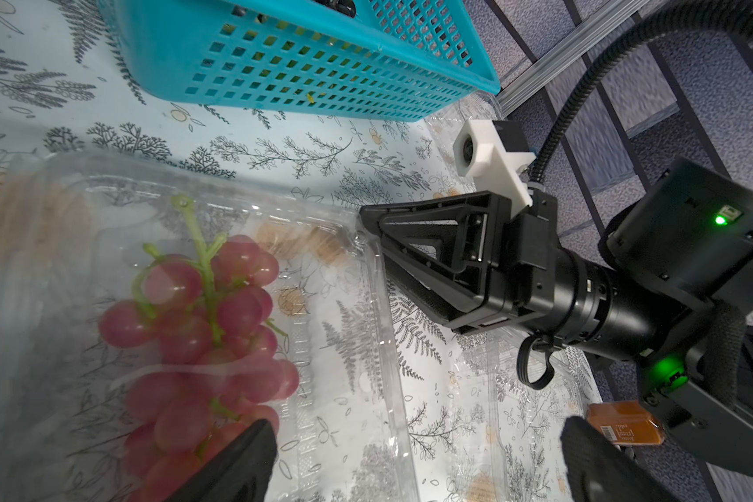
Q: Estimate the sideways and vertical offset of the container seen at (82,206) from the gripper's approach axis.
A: 15.5 cm to the left; 4.8 cm up.
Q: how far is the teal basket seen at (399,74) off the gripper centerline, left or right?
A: 1.2 cm to the left.
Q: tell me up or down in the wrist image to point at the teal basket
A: Up.
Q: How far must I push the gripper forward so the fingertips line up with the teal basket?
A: 21.3 cm.
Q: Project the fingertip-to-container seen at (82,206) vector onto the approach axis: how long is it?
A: 7.2 cm.
